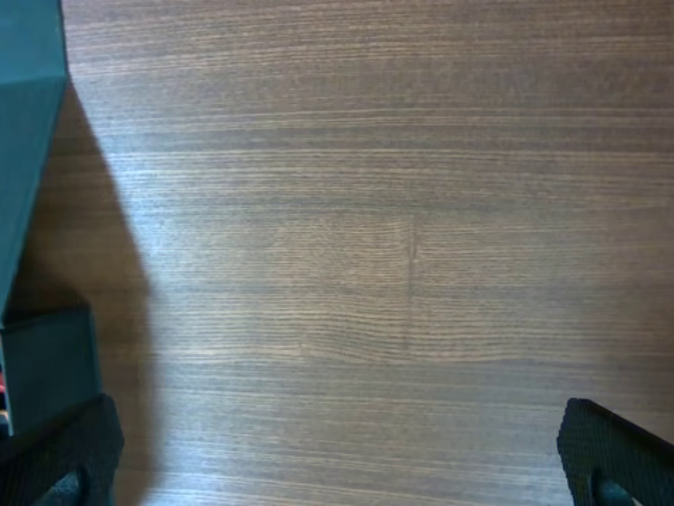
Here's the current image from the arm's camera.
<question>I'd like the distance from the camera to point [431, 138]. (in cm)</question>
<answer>30.5 cm.</answer>
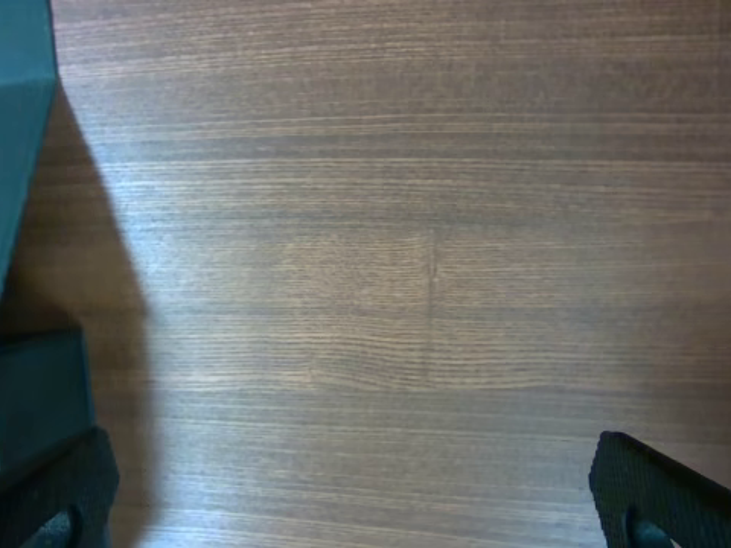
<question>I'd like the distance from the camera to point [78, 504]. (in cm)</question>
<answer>8.2 cm.</answer>
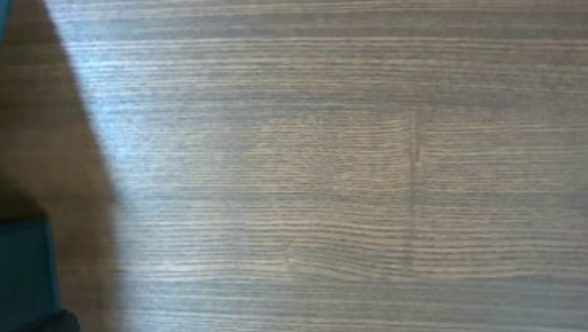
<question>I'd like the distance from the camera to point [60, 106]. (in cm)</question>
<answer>34.0 cm.</answer>
